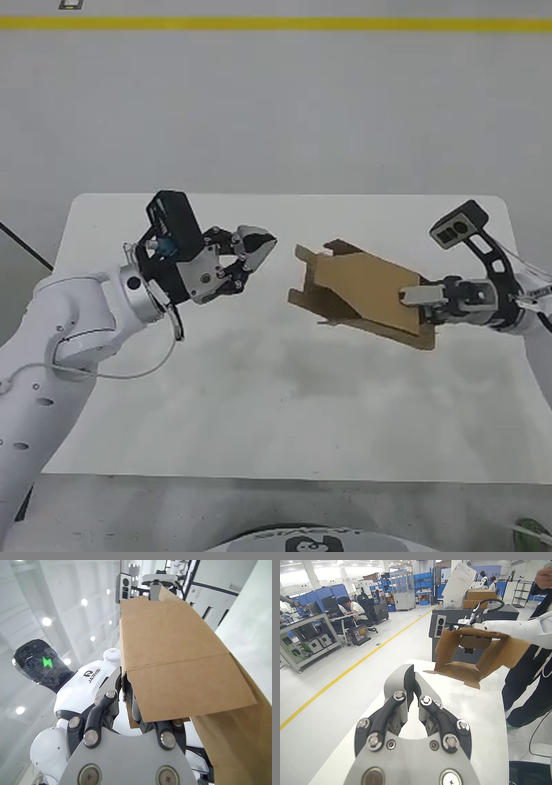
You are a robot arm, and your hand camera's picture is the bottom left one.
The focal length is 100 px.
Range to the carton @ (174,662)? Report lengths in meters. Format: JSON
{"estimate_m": 0.078}
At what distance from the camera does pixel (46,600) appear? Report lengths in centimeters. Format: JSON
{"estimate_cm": 327.6}
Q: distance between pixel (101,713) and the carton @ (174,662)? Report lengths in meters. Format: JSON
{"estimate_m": 0.066}
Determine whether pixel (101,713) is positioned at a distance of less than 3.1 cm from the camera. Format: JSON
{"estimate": false}
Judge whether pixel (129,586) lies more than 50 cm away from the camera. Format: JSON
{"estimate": false}
